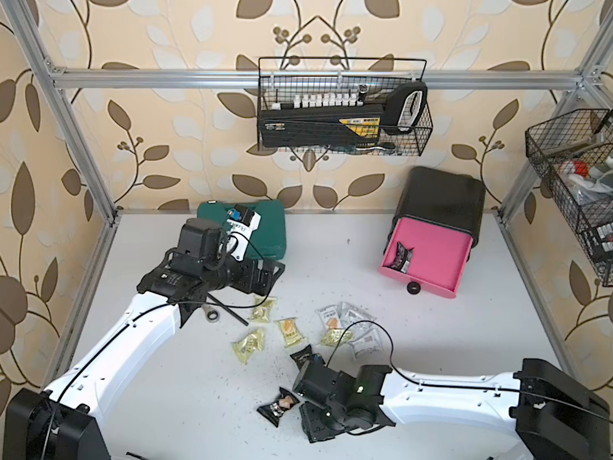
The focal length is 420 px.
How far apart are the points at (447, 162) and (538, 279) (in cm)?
40.4
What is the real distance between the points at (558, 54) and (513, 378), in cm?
78.6
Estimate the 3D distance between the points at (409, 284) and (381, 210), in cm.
36.5
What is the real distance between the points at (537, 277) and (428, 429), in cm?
57.1
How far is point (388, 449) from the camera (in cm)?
82.2
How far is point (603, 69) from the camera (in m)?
0.894
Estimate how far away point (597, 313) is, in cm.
92.1
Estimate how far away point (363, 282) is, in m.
1.071
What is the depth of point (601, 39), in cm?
85.9
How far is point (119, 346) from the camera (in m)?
0.492
